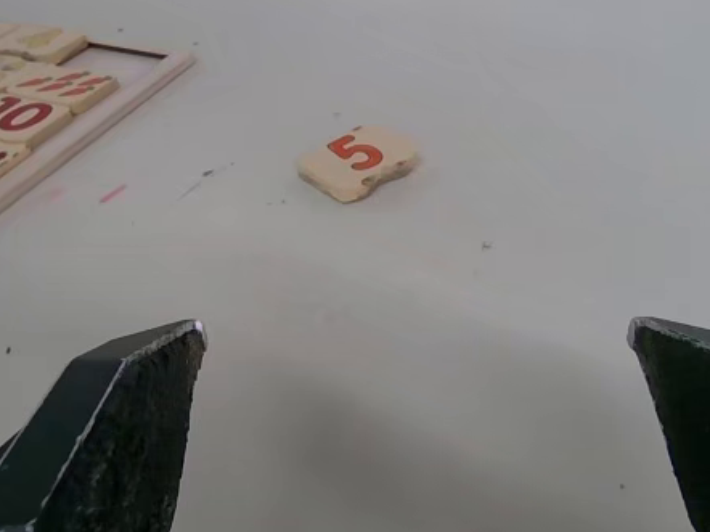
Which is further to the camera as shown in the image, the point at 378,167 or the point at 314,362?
the point at 378,167

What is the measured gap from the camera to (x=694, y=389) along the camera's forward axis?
0.082 metres

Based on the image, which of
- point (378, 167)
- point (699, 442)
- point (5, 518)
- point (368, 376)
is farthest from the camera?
point (378, 167)

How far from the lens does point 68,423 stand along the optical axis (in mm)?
64

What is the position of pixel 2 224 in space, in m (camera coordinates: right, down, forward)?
(-0.107, -0.013, 0.190)

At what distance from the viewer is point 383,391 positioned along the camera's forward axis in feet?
0.463

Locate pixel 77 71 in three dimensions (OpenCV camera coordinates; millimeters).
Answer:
(-114, -79, 260)

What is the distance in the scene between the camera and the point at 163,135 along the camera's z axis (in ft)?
0.757

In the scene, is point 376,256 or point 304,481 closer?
point 304,481

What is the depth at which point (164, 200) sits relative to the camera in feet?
0.658

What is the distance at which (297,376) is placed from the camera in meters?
0.144

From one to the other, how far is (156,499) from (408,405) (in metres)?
0.070

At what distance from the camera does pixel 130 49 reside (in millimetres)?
281

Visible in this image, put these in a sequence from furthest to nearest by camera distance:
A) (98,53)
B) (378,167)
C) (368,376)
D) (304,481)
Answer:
(98,53) → (378,167) → (368,376) → (304,481)

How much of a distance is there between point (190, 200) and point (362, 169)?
56 millimetres

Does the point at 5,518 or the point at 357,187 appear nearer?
the point at 5,518

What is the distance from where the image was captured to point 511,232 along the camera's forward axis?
0.614ft

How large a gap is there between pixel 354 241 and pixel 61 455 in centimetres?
13.0

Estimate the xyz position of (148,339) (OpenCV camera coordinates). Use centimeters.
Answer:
(-2.8, 1.0, 8.6)

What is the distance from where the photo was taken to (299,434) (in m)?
0.132

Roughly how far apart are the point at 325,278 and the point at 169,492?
94 mm

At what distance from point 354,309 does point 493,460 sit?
0.055 m

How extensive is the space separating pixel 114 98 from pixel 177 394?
191mm
